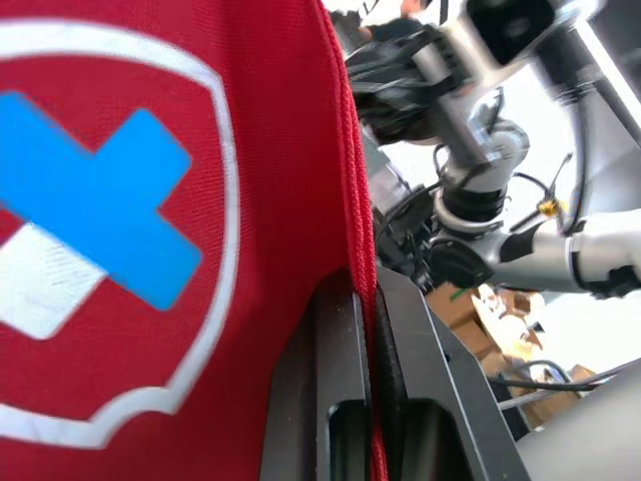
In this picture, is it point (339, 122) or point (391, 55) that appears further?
point (391, 55)

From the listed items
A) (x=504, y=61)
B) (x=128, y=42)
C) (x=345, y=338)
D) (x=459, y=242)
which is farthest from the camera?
(x=459, y=242)

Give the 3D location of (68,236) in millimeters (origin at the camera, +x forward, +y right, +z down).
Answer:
(85, -56, -1)

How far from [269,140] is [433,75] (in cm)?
12.4

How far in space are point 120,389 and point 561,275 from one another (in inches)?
14.15

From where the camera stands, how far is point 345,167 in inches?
3.65

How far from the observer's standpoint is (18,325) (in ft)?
0.266

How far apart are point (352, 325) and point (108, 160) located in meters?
0.066

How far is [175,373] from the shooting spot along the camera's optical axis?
94 mm

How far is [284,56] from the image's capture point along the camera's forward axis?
105 millimetres

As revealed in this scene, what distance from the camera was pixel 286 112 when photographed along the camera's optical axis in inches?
4.20

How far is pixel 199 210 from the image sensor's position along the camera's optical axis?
0.329 feet

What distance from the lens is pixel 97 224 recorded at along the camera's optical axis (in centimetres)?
8.8

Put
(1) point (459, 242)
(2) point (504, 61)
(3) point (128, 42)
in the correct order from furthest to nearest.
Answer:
(1) point (459, 242)
(2) point (504, 61)
(3) point (128, 42)

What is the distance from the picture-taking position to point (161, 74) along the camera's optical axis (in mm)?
96

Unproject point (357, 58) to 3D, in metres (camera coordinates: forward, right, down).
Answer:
(0.195, 0.017, -0.091)

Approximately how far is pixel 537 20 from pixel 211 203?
6.80 inches

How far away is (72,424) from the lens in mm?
83

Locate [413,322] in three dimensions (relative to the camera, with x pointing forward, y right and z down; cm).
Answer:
(7.0, 1.6, 1.4)

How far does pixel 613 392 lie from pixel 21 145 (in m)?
0.331

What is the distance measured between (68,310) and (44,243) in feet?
0.051

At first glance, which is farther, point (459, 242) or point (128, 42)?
point (459, 242)
